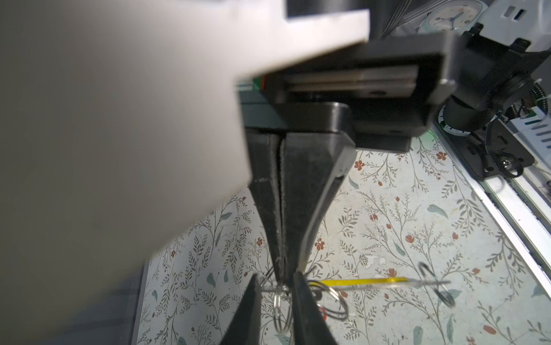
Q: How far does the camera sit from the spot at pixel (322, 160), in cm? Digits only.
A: 7.0
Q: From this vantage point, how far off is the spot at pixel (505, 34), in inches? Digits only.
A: 8.2
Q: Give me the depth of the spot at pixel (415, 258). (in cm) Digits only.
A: 29.3
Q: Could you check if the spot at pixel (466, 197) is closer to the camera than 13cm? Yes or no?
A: no
